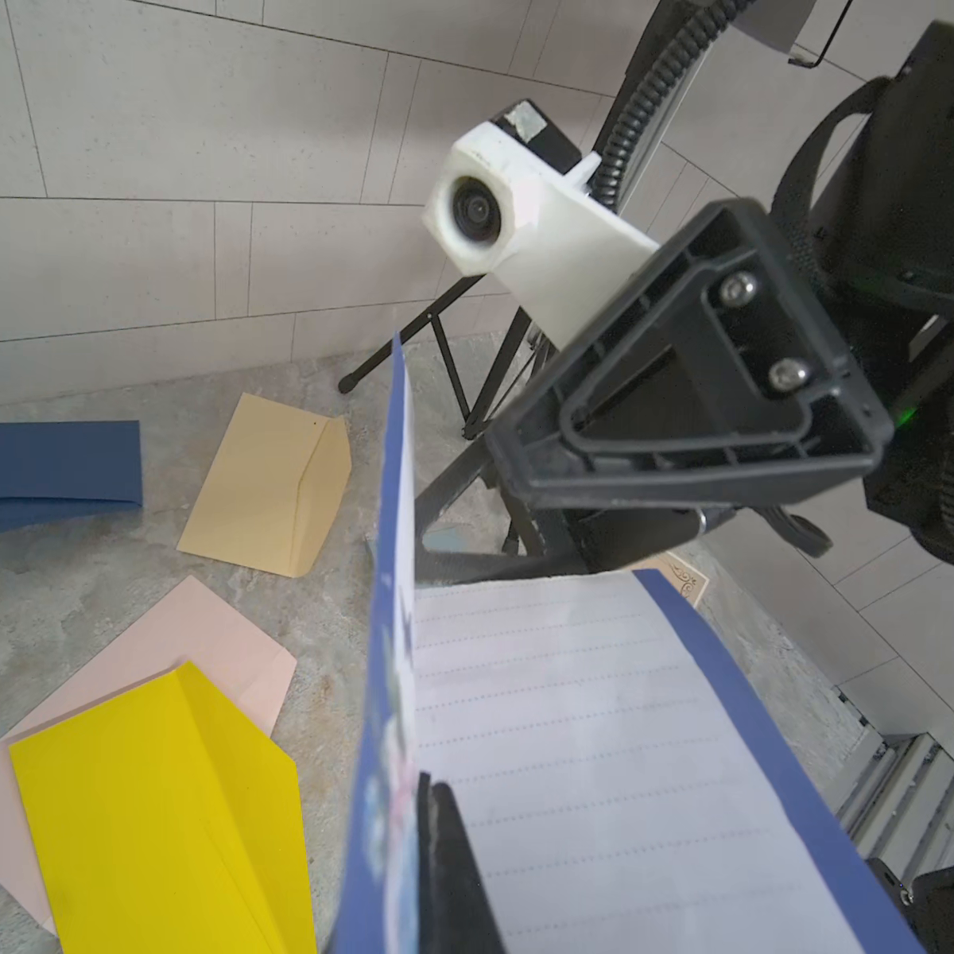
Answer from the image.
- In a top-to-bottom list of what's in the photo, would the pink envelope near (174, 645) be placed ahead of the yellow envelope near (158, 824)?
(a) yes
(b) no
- a
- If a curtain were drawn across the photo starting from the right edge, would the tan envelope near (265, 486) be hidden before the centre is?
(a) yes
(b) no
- b
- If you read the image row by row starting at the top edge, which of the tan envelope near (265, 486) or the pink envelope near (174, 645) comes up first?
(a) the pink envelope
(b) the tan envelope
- b
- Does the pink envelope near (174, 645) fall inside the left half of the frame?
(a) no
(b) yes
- b
